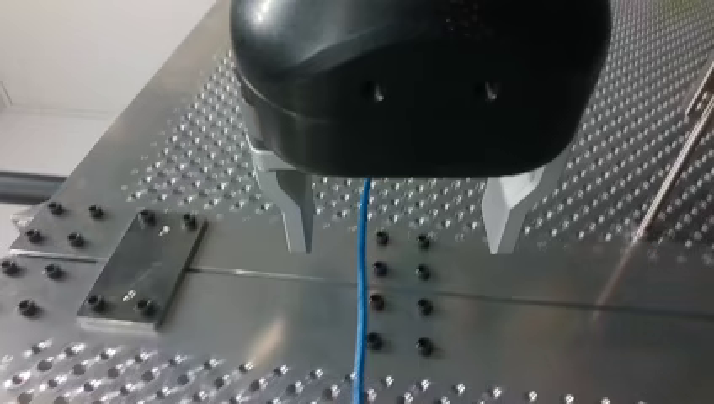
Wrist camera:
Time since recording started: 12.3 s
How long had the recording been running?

The recording had been running for 12.3 seconds.

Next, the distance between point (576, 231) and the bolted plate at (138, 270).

about 31.5 cm

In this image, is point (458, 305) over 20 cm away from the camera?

yes

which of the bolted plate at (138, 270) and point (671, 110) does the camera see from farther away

point (671, 110)

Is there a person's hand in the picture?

No, there isn't.

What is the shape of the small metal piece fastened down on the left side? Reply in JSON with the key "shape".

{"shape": "rectangular"}

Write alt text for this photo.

A black robot gripper with two open silver fingers hangs over a metal surface full of holes, with a blue cable running below it.

